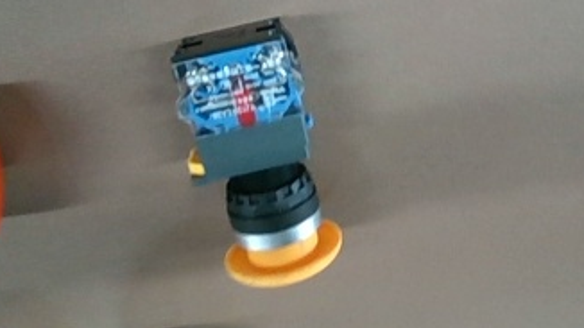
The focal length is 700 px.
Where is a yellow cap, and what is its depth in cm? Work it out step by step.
Pixel: (266, 269)
Edge pixels: (229, 273), (340, 244)
Size in pixels = √((340 - 229)² + (273 - 244)²) = 115 px
Physical size ≈ 3.6 cm
Distance = focal length · physical size / size in pixels = 700 · 3.6 / 115 = 21.9 cm
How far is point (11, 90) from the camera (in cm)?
21.8
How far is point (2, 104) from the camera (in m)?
0.219
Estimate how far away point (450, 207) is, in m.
0.251
